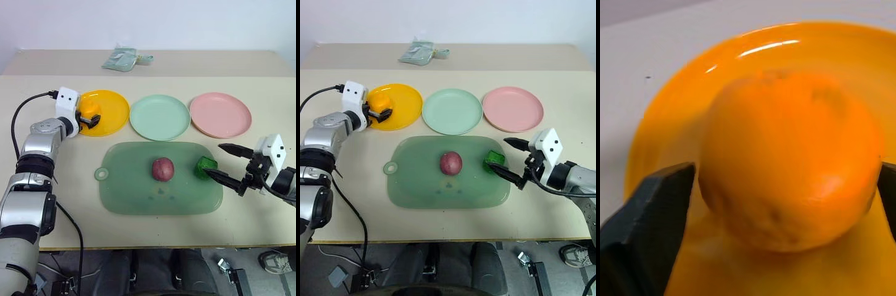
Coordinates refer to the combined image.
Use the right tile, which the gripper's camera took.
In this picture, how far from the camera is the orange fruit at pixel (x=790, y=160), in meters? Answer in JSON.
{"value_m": 0.072}
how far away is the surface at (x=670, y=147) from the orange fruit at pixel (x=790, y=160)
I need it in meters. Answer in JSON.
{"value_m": 0.096}
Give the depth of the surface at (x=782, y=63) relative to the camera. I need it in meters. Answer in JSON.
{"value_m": 0.180}
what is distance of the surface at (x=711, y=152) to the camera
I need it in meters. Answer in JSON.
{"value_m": 0.083}
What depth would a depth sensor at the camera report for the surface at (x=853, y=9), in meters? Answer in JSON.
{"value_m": 0.220}
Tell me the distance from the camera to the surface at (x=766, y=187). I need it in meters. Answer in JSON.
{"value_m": 0.071}
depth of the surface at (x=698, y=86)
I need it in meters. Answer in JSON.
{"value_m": 0.175}
